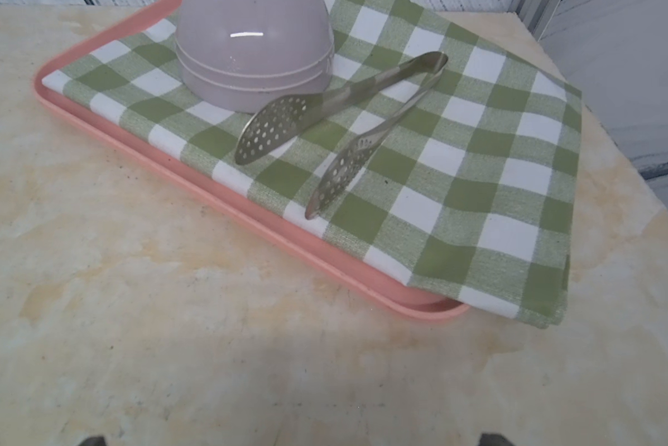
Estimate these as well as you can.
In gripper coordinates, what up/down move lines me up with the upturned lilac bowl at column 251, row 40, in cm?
7.9 centimeters up
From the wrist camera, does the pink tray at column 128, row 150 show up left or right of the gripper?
left
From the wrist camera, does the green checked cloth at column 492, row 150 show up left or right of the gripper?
right
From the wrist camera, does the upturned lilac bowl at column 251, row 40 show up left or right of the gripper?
left
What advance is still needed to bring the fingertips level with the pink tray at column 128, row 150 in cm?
14.5 centimeters
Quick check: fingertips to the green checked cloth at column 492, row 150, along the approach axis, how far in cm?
14.8 centimeters
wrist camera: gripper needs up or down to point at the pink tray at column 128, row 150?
up
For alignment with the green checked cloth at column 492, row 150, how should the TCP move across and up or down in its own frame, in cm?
11.0 centimeters right / 2.6 centimeters up
